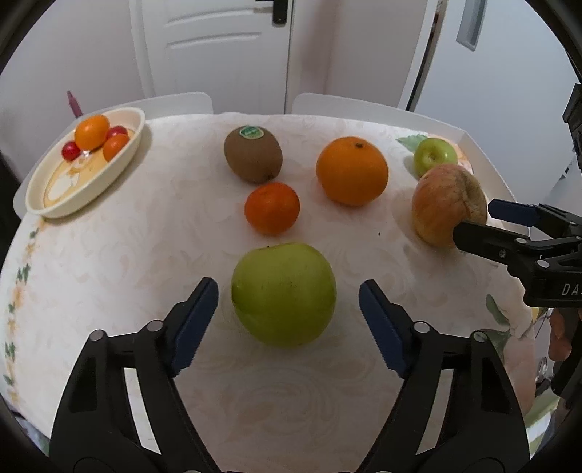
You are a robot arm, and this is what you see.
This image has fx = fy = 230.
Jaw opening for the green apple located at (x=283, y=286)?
0.050 m.
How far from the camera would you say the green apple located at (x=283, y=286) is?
0.093 m.
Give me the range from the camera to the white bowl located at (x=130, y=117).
0.223 m.
